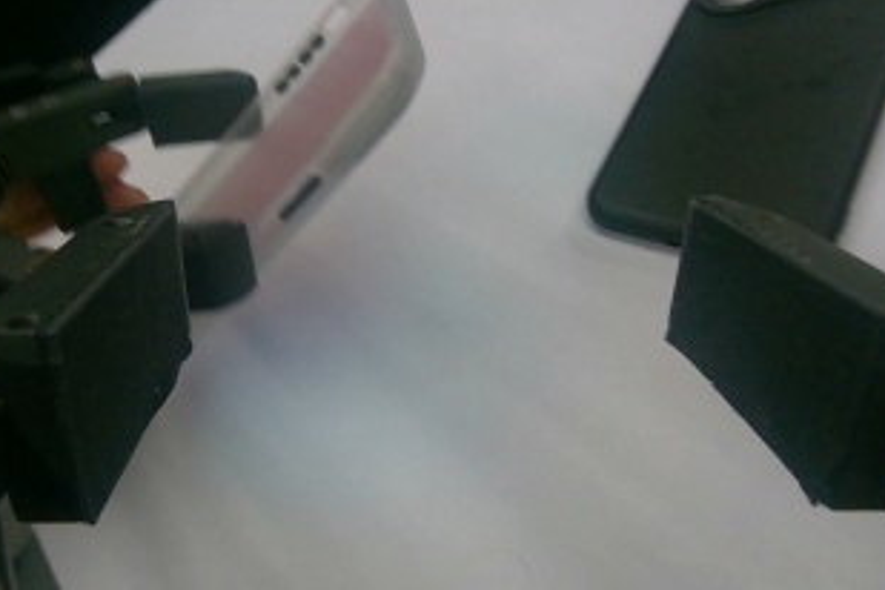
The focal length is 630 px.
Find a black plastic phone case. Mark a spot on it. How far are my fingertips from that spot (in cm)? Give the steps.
Where the fingertips would meet: pixel (434, 282), depth ≈ 11.2 cm
Black plastic phone case: pixel (754, 113), depth ≈ 21.7 cm
Forward = object depth - fingertip depth = 21.7 - 11.2 = 10.5 cm
Right of the fingertips ≈ 12.1 cm
Down from the fingertips ≈ -5.3 cm
Straight-line distance = sqrt(forward^2 + right^2 + down^2) = sqrt(10.5^2 + 12.1^2 + (-5.3)^2) = 16.9 cm
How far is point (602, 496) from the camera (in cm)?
18.1
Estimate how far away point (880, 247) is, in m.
0.19
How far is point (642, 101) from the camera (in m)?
0.24
